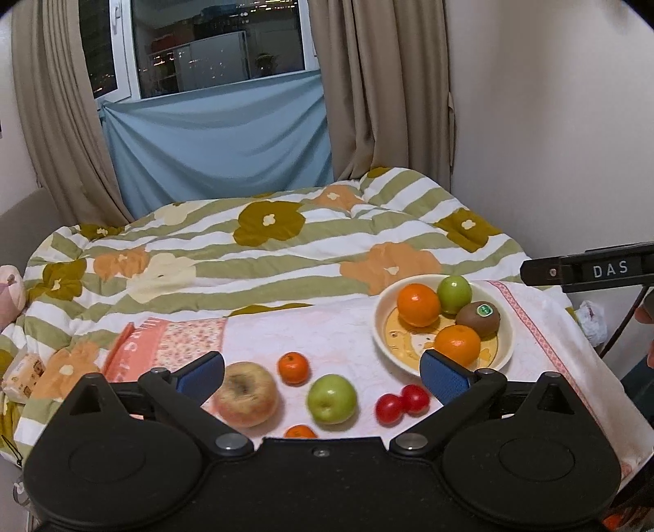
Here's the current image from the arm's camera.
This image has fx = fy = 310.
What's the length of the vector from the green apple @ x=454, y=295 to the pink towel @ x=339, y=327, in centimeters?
Just about 16.8 cm.
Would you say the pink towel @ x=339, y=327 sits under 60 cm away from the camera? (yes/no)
Yes.
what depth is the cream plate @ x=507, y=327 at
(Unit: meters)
About 0.355 m.
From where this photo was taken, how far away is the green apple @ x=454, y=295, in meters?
Its depth is about 0.396 m.
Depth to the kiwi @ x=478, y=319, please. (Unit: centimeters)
It's 35.7 cm away.
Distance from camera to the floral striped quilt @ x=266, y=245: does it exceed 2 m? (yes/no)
No.
